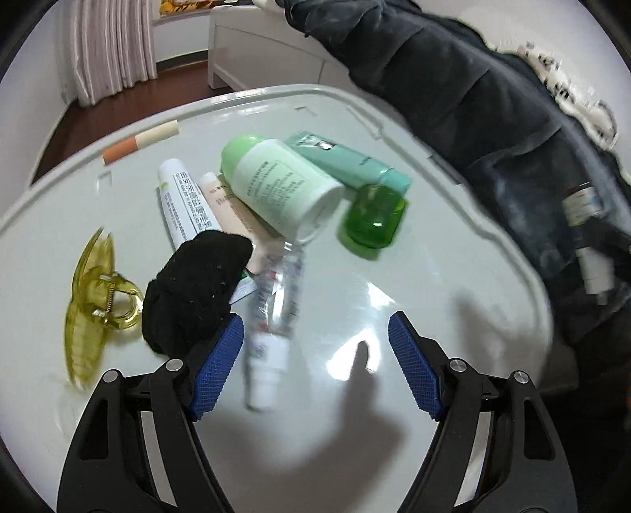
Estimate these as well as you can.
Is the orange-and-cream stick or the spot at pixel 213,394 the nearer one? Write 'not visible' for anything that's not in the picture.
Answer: spot at pixel 213,394
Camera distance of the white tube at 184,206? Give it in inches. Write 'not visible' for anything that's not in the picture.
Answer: 5.4
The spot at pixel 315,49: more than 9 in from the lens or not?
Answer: Yes.
